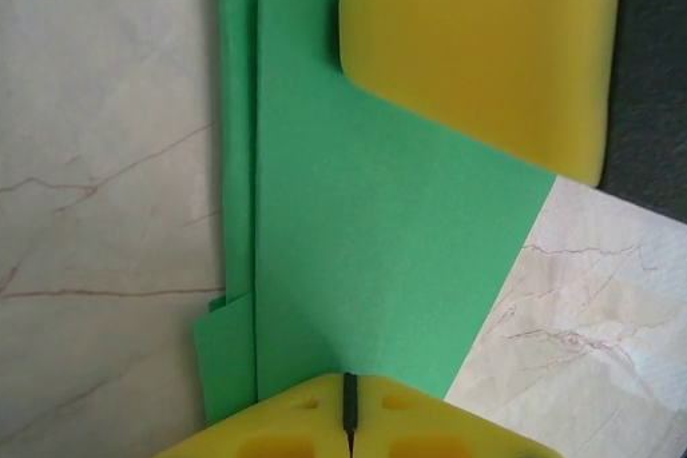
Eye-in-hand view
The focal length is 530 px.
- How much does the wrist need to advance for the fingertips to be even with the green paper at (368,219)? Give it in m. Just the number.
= 0.010
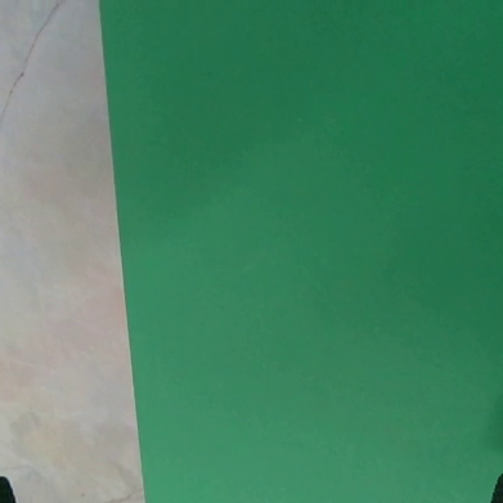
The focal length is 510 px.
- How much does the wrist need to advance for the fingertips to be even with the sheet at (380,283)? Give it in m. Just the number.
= 0.023
